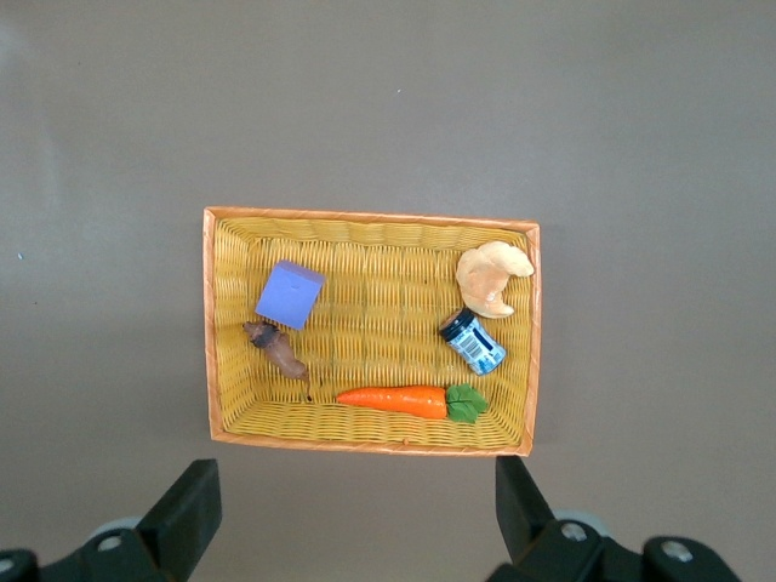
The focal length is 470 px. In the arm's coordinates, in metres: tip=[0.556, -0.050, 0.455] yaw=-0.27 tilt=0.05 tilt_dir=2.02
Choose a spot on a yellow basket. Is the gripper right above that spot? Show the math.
Yellow basket: pixel (389, 291)
Where the gripper would land: (390, 311)
Offset right in the picture ~ 0.000 m
Offset up in the picture ~ 0.026 m
Picture right, in the arm's axes = (cos(yaw), sin(yaw)) = (cos(-0.27), sin(-0.27)) = (0.964, -0.267)
Picture up, in the arm's axes = (-sin(yaw), cos(yaw)) = (0.267, 0.964)
Move = offset right * picture right + offset up * picture up = 0.000 * (0.964, -0.267) + 0.026 * (0.267, 0.964) = (0.007, 0.025) m
New position = tip + move = (0.556, -0.050) + (0.007, 0.025) = (0.563, -0.025) m
Distance to move = sqrt(0.007**2 + 0.025**2) = 0.026 m
Lined up (within 0.02 m)? 0.026 >= 0.02, so no
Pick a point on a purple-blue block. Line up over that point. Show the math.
Purple-blue block: pixel (292, 290)
Where the gripper would land: (390, 311)
Offset right in the picture ~ -0.110 m
Offset up in the picture ~ 0.033 m
Picture right, in the arm's axes = (cos(yaw), sin(yaw)) = (cos(-0.27), sin(-0.27)) = (0.964, -0.267)
Picture up, in the arm's axes = (-sin(yaw), cos(yaw)) = (0.267, 0.964)
Move = offset right * picture right + offset up * picture up = -0.110 * (0.964, -0.267) + 0.033 * (0.267, 0.964) = (-0.097, 0.061) m
New position = tip + move = (0.556, -0.050) + (-0.097, 0.061) = (0.459, 0.011) m
Distance to move = sqrt((-0.097)**2 + 0.061**2) = 0.115 m
Lined up before moving (within 0.02 m)? 0.115 >= 0.02, so no
